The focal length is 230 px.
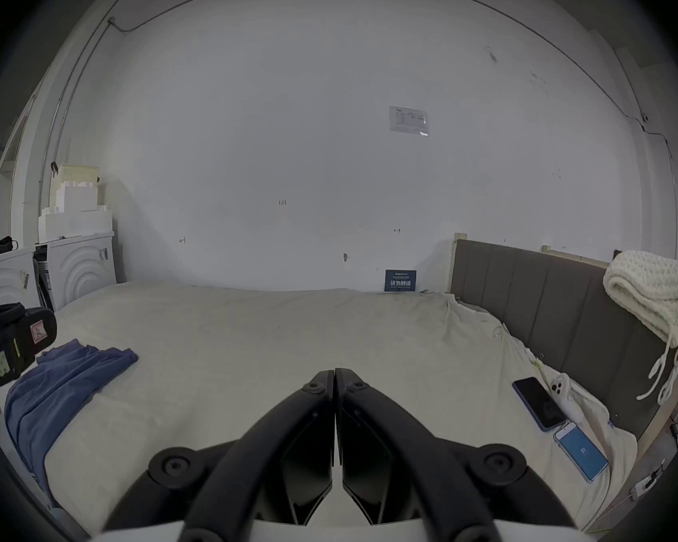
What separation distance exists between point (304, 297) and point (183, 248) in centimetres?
83.3

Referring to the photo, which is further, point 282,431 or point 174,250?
point 174,250

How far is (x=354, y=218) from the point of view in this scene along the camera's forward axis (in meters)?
1.15

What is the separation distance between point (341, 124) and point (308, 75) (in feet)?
1.28

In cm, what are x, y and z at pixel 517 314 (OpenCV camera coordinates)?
(57.9, 13.9, 58.3)

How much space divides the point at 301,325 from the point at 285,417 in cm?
70.2

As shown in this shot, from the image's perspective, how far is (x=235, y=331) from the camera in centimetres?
66.0

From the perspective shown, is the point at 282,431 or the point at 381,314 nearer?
the point at 282,431

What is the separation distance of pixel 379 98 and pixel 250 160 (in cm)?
78.8

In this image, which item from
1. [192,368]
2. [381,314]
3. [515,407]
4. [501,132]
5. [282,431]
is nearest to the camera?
[282,431]

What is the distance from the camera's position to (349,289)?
3.990 feet

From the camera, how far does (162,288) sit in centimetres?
100.5

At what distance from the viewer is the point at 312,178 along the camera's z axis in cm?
110.8

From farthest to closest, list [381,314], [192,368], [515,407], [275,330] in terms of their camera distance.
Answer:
[381,314]
[275,330]
[192,368]
[515,407]

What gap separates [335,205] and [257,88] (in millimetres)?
864

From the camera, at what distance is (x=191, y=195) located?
1.10 metres

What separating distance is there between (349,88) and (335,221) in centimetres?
77.7

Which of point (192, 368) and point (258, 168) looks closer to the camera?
point (192, 368)

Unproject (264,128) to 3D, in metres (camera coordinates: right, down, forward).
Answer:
(-0.404, -0.778, 1.041)

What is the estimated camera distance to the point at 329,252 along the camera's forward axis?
1.18 m

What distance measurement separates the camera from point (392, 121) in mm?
1046

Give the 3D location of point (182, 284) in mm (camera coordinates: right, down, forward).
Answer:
(-958, 82, 1179)

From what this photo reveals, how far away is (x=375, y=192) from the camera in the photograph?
1.13 metres
